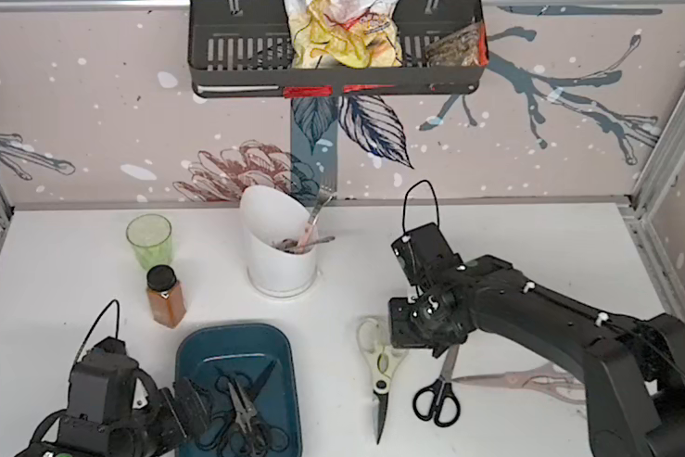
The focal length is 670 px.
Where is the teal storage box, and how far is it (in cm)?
(251, 441), 92.3 cm
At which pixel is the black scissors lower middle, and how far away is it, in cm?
(221, 433), 93.8 cm
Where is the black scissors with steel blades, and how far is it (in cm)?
(439, 400), 96.9 cm
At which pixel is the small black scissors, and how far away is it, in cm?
(257, 437), 92.4 cm
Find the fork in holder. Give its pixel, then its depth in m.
(309, 240), 1.054 m
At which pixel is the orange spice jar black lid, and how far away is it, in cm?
(167, 302), 102.4 cm
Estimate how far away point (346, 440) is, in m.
0.941
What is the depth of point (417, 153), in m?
1.219
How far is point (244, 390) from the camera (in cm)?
97.3
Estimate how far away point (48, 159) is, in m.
1.209
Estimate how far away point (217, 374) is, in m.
0.985
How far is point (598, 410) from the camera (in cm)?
55.2
